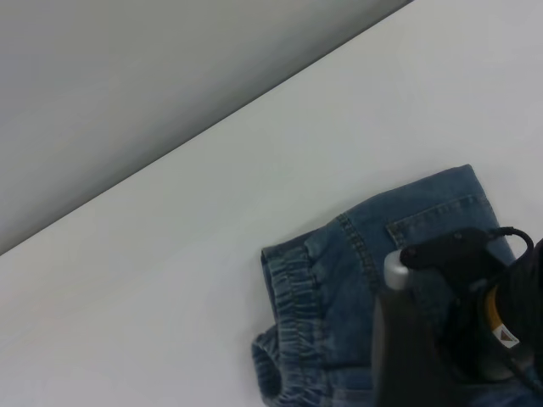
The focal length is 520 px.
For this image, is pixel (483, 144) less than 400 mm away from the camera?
no

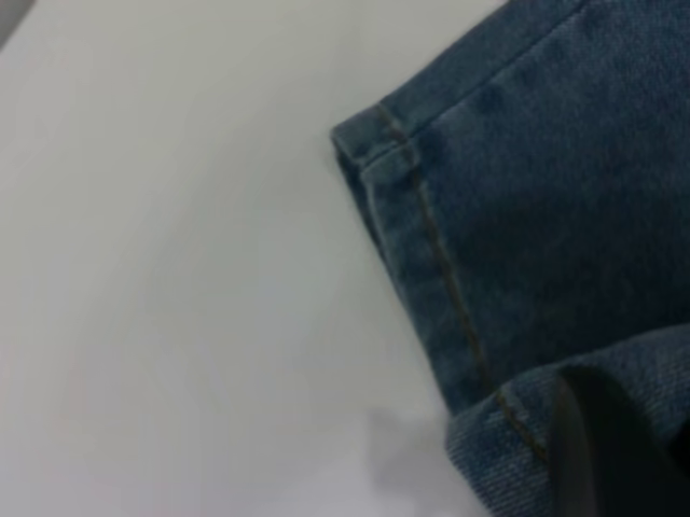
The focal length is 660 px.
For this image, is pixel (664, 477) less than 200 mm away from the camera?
yes

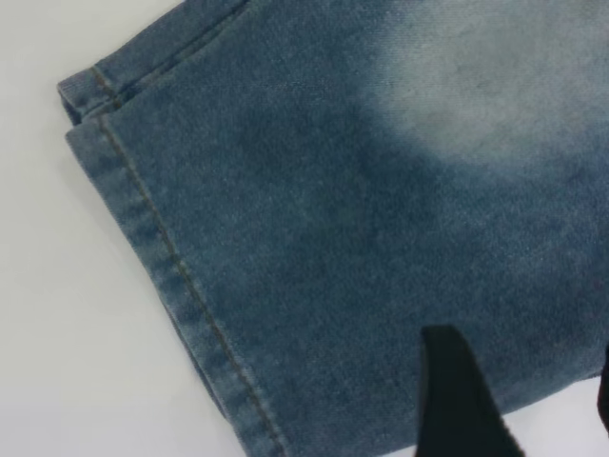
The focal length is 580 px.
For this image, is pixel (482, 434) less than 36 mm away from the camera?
no

